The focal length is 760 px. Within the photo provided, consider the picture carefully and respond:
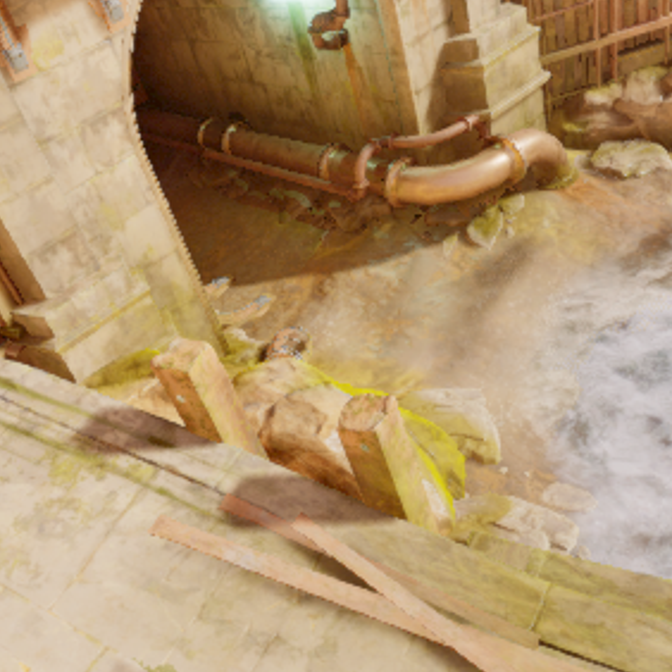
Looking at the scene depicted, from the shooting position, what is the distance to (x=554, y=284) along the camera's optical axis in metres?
10.7

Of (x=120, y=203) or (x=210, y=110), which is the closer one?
(x=120, y=203)

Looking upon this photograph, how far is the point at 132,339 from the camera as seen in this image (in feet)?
27.7

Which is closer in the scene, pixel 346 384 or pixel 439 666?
pixel 439 666

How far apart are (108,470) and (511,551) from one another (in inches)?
145

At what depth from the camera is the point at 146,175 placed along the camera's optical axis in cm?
852

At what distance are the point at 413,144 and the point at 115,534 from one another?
708cm

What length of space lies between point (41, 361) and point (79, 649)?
361 cm

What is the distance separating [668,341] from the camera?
9959mm

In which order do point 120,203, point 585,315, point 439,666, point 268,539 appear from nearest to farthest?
point 439,666 < point 268,539 < point 120,203 < point 585,315

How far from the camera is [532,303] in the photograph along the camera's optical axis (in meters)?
10.5

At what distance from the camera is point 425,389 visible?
9.35 m

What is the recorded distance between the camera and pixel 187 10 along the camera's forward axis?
45.7 feet

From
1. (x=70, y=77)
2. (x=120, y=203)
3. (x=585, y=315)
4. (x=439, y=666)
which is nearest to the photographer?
(x=439, y=666)

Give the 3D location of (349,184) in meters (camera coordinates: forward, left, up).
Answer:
(12.05, -0.15, 2.33)

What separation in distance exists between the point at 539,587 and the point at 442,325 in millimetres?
4999

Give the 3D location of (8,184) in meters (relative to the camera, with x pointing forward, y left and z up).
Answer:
(7.34, 3.26, 1.49)

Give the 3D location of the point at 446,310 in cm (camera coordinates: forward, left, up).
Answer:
(1051, -145, 32)

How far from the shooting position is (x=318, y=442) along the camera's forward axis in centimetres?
751

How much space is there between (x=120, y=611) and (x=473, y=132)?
848 centimetres

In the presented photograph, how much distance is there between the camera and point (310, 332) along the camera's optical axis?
10.6m

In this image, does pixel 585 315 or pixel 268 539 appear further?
pixel 585 315

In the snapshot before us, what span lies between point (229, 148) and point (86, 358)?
23.4ft
